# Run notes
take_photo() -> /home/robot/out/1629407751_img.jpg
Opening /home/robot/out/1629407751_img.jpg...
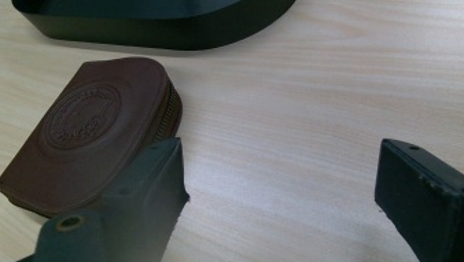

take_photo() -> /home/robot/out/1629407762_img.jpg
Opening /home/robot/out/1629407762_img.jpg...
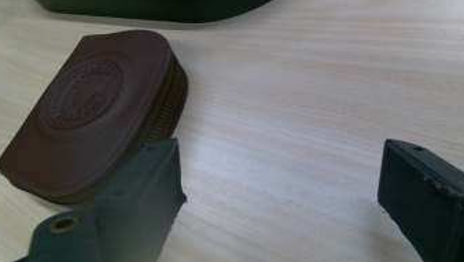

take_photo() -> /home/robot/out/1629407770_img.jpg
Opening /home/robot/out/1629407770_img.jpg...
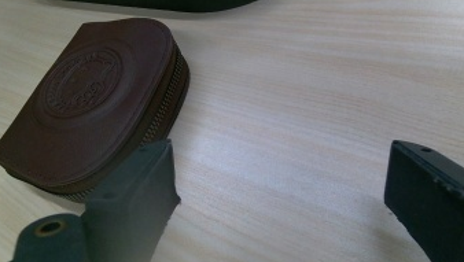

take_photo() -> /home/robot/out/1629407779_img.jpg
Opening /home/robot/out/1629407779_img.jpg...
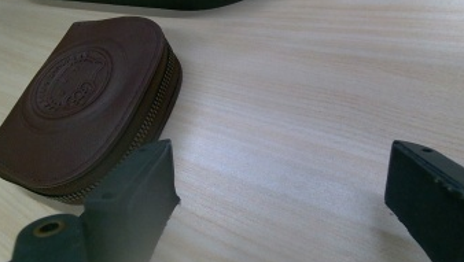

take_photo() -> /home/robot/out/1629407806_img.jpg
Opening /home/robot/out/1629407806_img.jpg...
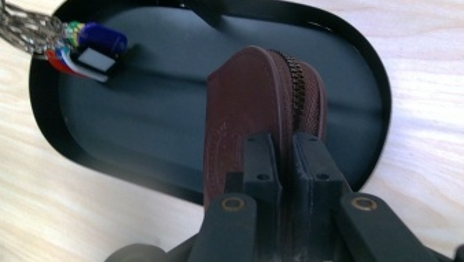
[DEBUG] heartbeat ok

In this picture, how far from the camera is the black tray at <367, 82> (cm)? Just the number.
20.8
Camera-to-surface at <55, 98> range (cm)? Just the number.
29.5
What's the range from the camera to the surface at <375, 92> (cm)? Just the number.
20.6
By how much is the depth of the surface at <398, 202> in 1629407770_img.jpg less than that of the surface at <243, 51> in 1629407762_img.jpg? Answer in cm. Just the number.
10.1
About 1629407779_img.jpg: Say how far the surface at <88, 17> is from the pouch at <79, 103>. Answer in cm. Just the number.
12.0
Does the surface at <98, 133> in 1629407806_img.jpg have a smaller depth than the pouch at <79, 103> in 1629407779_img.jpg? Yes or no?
No.
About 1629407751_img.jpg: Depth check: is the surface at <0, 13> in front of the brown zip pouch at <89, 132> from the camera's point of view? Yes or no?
No.
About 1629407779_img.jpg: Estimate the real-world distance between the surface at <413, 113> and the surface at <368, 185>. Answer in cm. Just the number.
4.1
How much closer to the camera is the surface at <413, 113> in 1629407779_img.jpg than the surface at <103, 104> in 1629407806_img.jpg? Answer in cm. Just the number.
15.4
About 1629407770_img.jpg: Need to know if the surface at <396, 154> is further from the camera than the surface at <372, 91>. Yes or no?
No.
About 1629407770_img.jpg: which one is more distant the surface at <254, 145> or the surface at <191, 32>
surface at <191, 32>
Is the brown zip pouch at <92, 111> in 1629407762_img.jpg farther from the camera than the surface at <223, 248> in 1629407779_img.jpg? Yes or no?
Yes.
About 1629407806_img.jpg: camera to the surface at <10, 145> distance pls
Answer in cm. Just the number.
31.8
